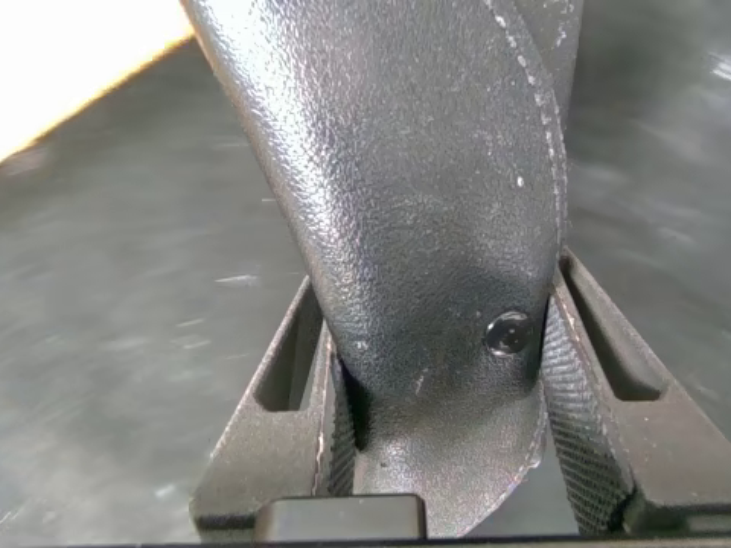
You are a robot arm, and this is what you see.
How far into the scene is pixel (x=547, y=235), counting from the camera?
It's roughly 0.118 metres from the lens.
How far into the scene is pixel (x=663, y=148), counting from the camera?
It's roughly 0.177 metres from the lens.
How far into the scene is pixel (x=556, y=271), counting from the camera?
It's roughly 0.132 metres from the lens.
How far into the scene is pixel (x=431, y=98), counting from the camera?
It's roughly 0.099 metres from the lens.
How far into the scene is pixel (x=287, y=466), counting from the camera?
It's roughly 0.100 metres from the lens.
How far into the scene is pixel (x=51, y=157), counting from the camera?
It's roughly 0.233 metres from the lens.
